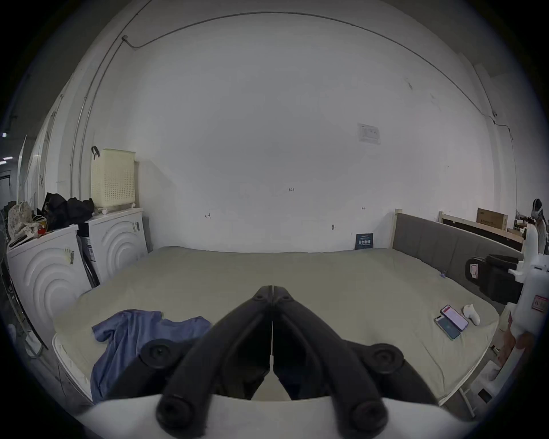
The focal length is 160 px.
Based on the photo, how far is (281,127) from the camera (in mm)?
1072

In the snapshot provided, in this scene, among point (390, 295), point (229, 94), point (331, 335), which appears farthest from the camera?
point (229, 94)

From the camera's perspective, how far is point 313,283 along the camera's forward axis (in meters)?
0.752

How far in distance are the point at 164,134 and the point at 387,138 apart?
1929 mm

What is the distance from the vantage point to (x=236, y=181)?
3.748 ft

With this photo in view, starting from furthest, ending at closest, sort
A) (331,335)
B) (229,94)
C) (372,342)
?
(229,94) → (372,342) → (331,335)

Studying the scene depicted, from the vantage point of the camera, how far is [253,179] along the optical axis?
1.141 metres

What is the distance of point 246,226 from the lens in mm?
1201

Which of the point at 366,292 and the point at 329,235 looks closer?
the point at 366,292

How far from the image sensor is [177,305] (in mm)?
521

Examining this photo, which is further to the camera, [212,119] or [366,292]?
[212,119]

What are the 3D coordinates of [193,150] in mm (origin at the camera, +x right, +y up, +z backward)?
(-633, 542, -1085)

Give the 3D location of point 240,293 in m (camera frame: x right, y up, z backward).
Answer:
(-0.154, -0.325, -0.665)

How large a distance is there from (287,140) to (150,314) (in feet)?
4.213

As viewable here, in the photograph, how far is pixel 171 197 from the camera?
3.773 feet

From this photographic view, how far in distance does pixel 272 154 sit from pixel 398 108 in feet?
4.496

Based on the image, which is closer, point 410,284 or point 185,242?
point 410,284

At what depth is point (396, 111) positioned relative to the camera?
1027 millimetres

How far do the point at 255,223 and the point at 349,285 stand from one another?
774mm

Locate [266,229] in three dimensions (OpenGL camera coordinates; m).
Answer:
(-0.066, -0.071, -1.208)

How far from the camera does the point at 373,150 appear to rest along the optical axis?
1111 millimetres

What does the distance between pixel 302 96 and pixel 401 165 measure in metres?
1.053

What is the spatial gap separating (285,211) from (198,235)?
28.28 inches
